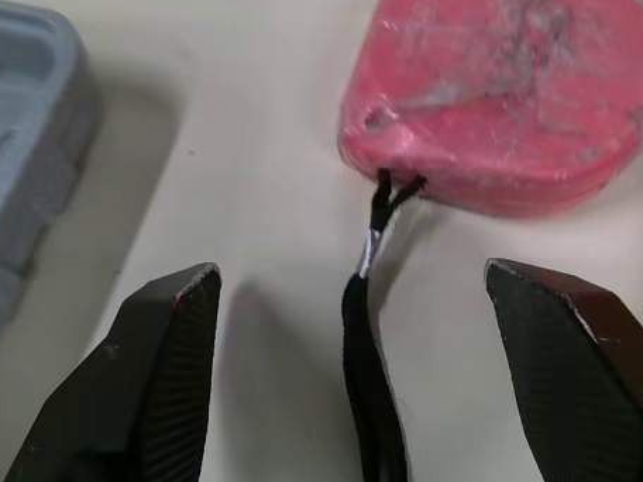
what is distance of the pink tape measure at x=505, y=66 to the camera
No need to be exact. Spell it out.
One hundred fourteen millimetres

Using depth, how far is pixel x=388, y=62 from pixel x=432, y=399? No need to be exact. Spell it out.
Sixty-eight millimetres

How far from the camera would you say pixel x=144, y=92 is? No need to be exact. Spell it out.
One hundred thirty-one millimetres

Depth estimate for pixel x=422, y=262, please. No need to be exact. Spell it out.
One hundred ten millimetres

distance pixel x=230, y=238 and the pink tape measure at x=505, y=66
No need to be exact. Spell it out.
Sixty-seven millimetres

